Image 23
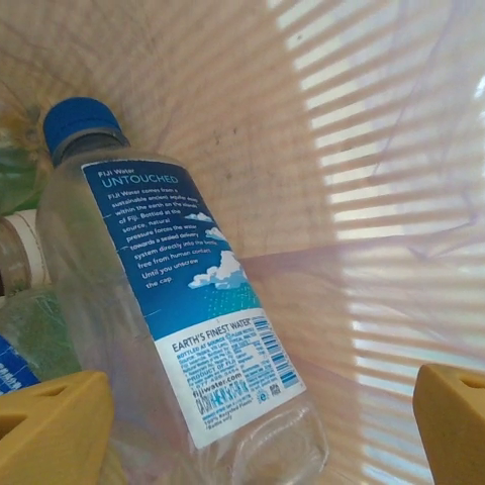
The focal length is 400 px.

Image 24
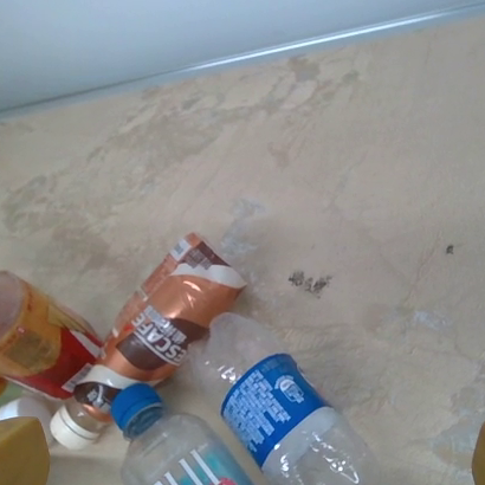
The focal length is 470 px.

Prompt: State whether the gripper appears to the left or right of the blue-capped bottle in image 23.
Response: Right.

